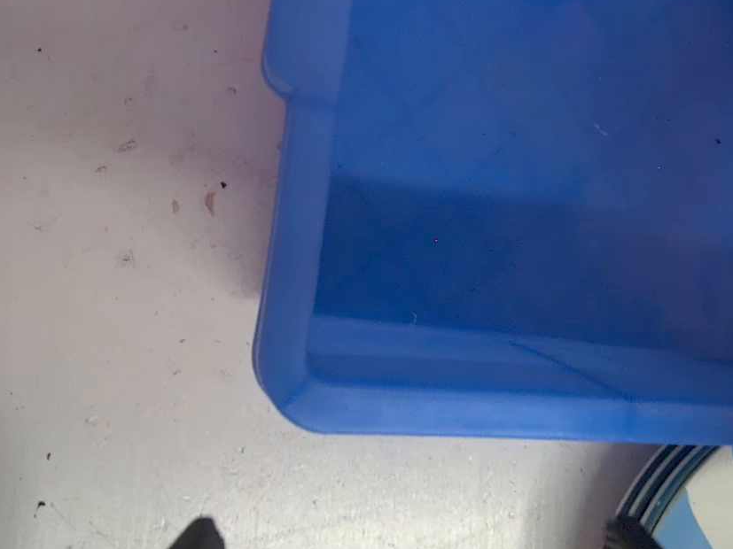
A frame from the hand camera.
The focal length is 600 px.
How far is point (497, 309) from me, looking through this camera in mm? 256
Estimate the distance between the camera and point (125, 476). [mm] 233
What is the Euclidean distance between point (664, 148) and point (705, 27) in mm? 64
